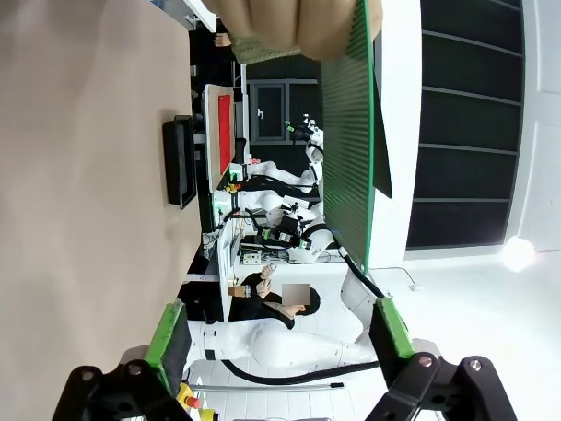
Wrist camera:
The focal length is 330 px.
What's the camera depth reading for the surface at (x=208, y=102)? Give it in metres. Number only.
1.56
What's the camera depth reading for the surface at (x=382, y=51)? Give it in metres. Number only.
3.96
What's the camera depth reading for the surface at (x=356, y=380)? Give it in metres. Number only.
3.01
What's the camera depth reading for the surface at (x=207, y=141)? Give it in metres. Number only.
1.58
